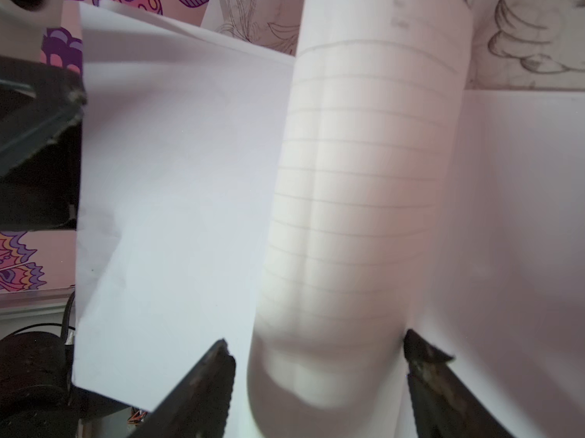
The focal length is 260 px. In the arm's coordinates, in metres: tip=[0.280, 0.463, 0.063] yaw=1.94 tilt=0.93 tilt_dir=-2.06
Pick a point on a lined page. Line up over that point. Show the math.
Lined page: pixel (382, 59)
Spot straight below the gripper: (319, 355)
Offset right in the image ≈ 0.037 m
Offset up in the image ≈ 0.085 m
Image right, in the arm's axes = (cos(yaw), sin(yaw)) = (cos(1.94), sin(1.94)) = (-0.361, 0.933)
Image up, in the arm's axes = (-sin(yaw), cos(yaw)) = (-0.933, -0.361)
Move = offset right × image right + offset up × image up = 0.037 × (-0.361, 0.933) + 0.085 × (-0.933, -0.361) = (-0.093, 0.004) m
Target = tip + move = (0.280, 0.463) + (-0.093, 0.004) = (0.187, 0.467) m
Length of the move = √((-0.093)² + 0.004²) = 0.093 m
Already lined up (within 0.02 m)? 0.093 ≥ 0.02, so no
